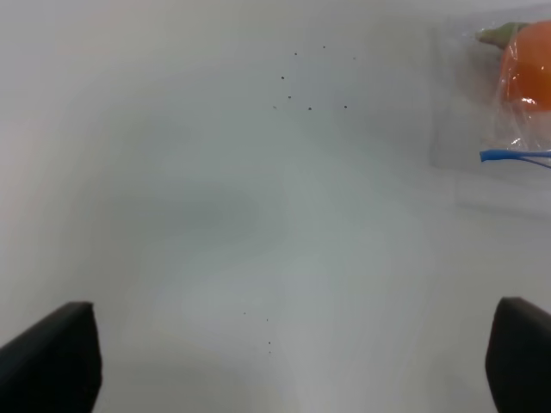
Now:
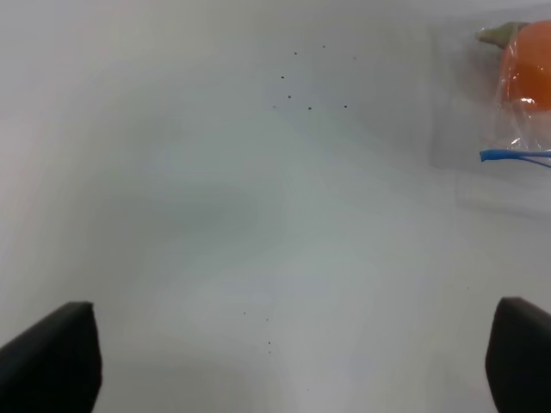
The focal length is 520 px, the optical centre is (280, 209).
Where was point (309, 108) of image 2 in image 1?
[309, 109]
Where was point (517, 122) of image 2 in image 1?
[517, 123]
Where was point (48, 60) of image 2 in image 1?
[49, 61]
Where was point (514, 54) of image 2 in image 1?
[514, 55]
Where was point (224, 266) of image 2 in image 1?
[224, 266]
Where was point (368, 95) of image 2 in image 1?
[367, 96]
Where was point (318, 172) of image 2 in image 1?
[318, 173]
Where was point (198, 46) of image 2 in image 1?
[198, 47]
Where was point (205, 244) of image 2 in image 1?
[205, 245]
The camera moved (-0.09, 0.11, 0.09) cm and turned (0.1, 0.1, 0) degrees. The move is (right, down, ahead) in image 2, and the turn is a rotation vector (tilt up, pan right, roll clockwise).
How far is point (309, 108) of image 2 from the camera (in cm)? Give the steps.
Match in image 1: (309, 109)
Lens distortion: small
Corrected for the turn = (309, 109) rotated by (-0.1, -0.1, 0) degrees = (308, 110)
Shift in y = 110 − 108 = 2 px, too small to triangulate
Depth ≈ 48.6 cm
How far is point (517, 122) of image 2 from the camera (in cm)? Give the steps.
Match in image 1: (517, 123)
Lens distortion: small
Corrected for the turn = (517, 123) rotated by (-0.1, -0.1, 0) degrees = (516, 124)
Shift in y = 124 − 122 = 2 px, too small to triangulate
Depth ≈ 48.9 cm
